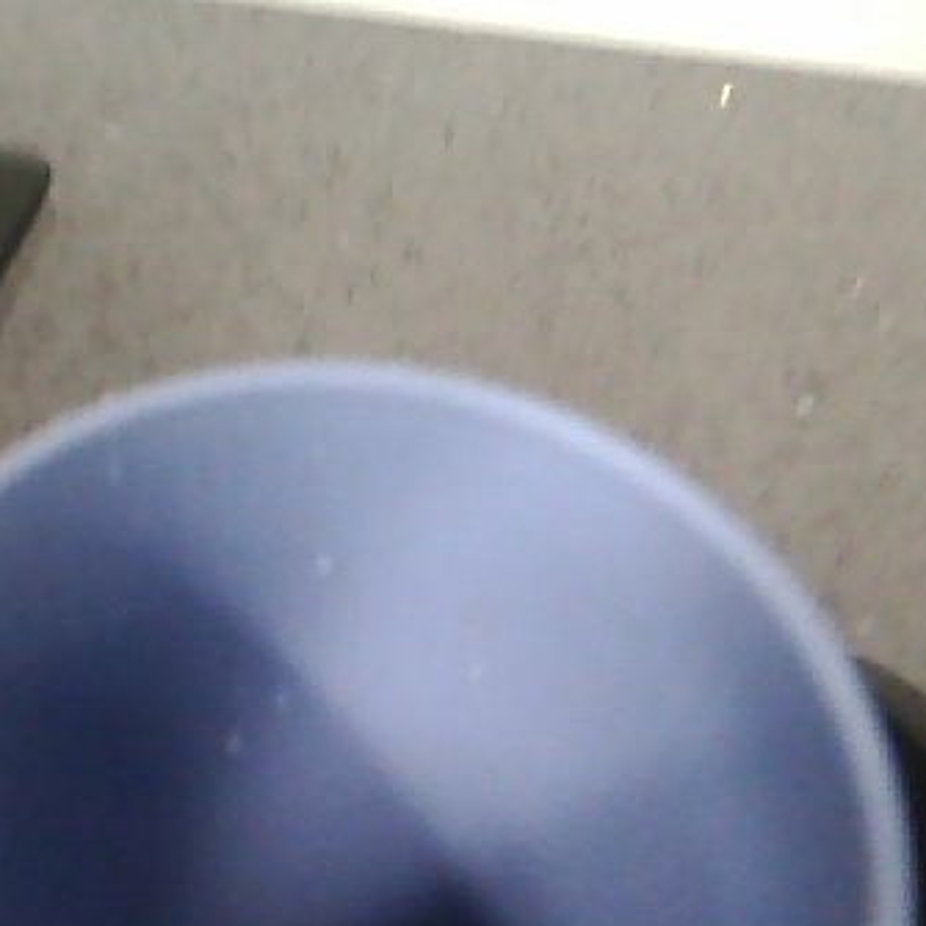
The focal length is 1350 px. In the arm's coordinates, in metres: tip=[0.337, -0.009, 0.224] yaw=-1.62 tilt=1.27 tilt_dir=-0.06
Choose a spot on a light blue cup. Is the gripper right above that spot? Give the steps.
Light blue cup: at (349, 725)
Spot straight below the gripper: (322, 782)
Gap right in the picture: about 0.002 m
Gap up in the picture: about 0.003 m
Picture right, in the arm's axes = (cos(yaw), sin(yaw)) = (cos(-1.62), sin(-1.62)) = (-0.049, -0.999)
Picture up, in the arm's axes = (-sin(yaw), cos(yaw)) = (0.999, -0.049)
Move = gap right * picture right + gap up * picture up = 0.002 * (-0.049, -0.999) + 0.003 * (0.999, -0.049) = (0.003, -0.002) m
Goal = tip + move = (0.337, -0.009) + (0.003, -0.002) = (0.340, -0.011) m
Length of the move = sqrt(0.003^2 + (-0.002)^2) = 0.004 m
Lined up (within 0.02 m)? 0.004 < 0.02, so yes
